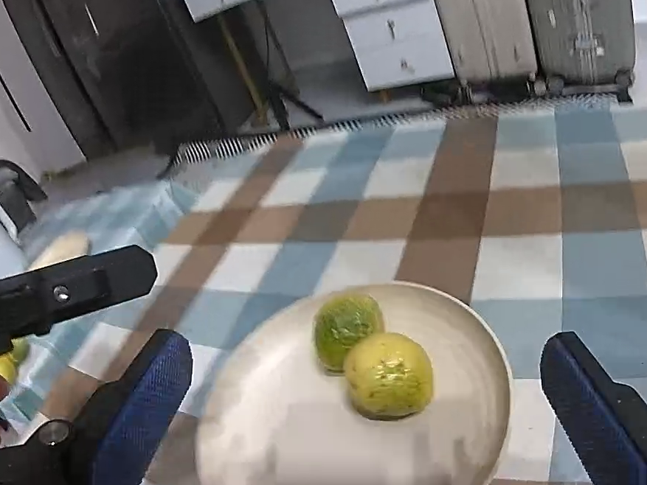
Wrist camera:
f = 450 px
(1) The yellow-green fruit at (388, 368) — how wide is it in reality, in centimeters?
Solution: around 5 centimeters
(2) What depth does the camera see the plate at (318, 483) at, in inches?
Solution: around 10 inches
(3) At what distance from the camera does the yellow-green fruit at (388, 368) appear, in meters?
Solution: around 0.25 meters
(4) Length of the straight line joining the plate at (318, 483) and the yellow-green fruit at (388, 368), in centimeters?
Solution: around 9 centimeters
